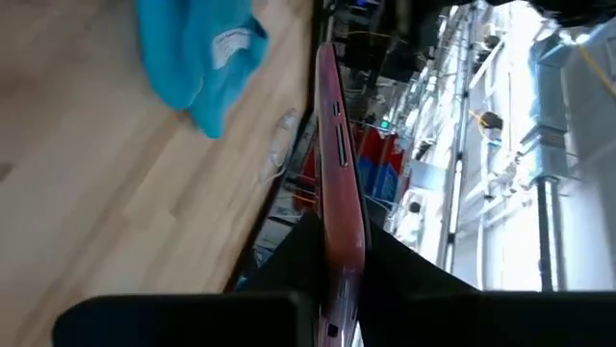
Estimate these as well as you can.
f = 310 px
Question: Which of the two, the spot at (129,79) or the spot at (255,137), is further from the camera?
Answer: the spot at (255,137)

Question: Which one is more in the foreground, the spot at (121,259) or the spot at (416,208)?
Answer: the spot at (121,259)

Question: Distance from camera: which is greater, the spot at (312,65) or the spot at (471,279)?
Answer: the spot at (471,279)

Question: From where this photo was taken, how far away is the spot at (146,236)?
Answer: 278 mm

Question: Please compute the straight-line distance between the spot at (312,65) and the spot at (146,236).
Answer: 541 mm

